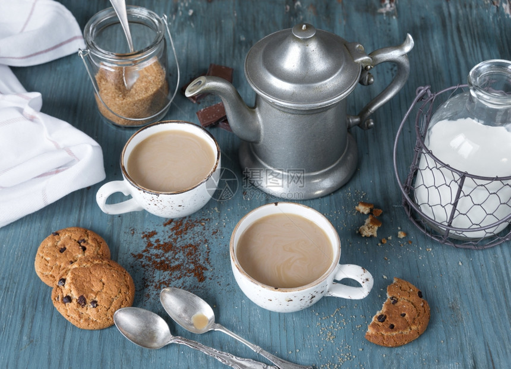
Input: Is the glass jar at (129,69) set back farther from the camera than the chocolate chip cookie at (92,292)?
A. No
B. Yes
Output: B
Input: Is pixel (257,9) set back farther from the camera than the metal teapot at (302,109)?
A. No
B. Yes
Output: B
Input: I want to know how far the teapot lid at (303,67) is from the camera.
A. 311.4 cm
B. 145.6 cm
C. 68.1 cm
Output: C
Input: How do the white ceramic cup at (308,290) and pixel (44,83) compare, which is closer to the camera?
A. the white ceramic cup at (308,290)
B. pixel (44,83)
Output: A
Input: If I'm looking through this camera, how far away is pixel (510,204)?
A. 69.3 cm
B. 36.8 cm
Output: A
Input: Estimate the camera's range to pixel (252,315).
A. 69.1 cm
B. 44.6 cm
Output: A
